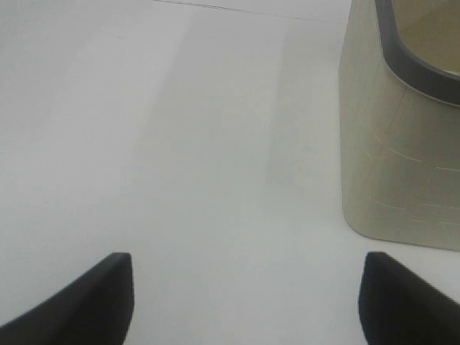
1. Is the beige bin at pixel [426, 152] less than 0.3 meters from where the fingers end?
Yes.
